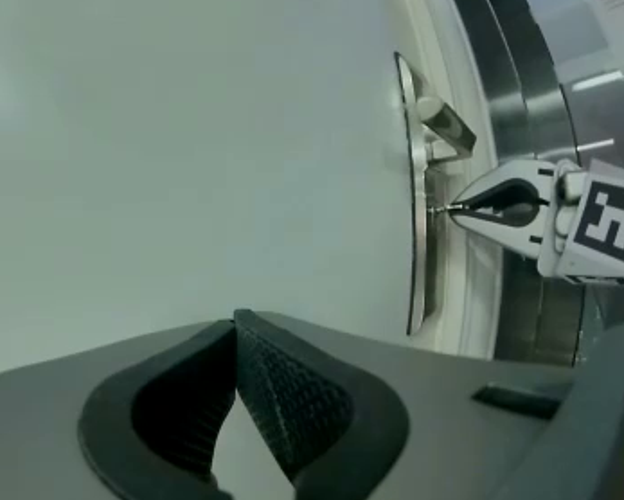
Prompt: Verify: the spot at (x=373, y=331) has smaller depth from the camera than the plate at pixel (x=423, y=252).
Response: Yes

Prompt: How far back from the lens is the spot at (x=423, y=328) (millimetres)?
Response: 336 mm

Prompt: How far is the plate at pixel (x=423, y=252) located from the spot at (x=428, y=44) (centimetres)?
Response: 31.8 cm

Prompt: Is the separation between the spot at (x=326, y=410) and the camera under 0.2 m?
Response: Yes

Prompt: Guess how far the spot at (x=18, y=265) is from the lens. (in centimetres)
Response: 7.4 cm

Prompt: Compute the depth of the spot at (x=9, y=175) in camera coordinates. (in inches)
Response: 2.6 in

